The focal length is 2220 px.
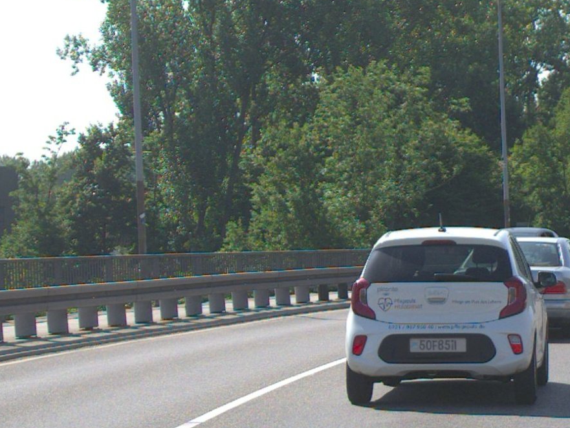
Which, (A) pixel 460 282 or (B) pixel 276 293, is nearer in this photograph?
(A) pixel 460 282

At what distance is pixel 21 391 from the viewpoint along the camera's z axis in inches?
796

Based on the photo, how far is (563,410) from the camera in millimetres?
18135

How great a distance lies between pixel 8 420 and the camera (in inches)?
680

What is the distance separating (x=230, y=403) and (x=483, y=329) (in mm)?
2364

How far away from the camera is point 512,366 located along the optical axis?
58.0 ft

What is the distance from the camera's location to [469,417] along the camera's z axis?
17.4 m

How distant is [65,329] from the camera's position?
30.8 m

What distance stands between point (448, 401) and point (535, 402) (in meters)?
1.25

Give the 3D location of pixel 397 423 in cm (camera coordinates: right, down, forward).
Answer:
(88, 163, 1733)

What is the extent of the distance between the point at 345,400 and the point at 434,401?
0.77 m

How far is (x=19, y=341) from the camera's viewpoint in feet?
88.3

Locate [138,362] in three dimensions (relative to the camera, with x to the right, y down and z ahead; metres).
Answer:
(-1.61, 1.62, 24.50)

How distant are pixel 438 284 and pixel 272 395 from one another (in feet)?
7.77

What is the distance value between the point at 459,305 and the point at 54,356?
28.9ft

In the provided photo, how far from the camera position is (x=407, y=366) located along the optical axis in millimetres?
17768

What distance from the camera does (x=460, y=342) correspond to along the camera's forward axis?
1773 centimetres

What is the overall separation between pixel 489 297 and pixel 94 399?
3.75m

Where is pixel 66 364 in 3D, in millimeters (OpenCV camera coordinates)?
(-2397, 1635, 24324)
